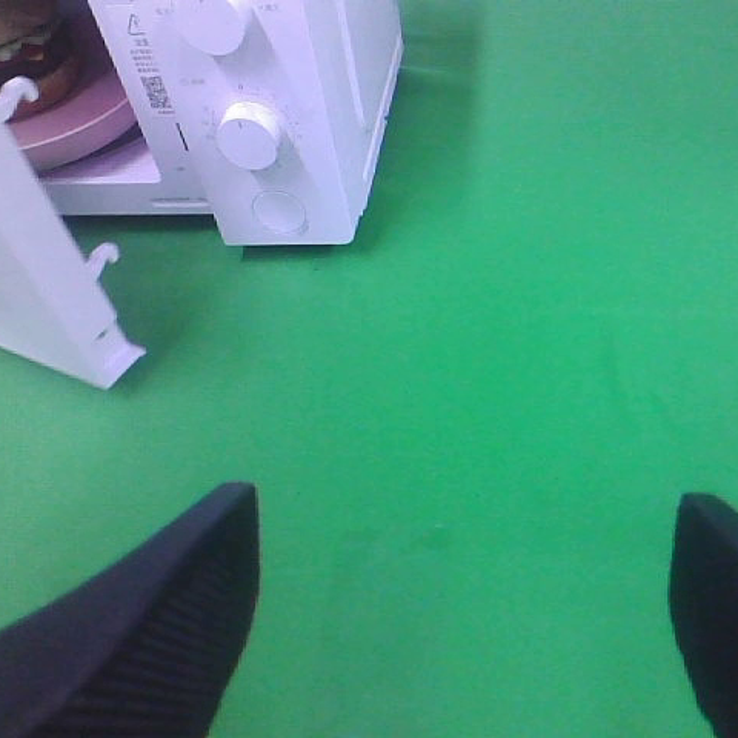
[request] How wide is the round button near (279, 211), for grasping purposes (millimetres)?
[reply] roughly 33mm
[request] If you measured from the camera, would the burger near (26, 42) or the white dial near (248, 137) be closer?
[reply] the white dial
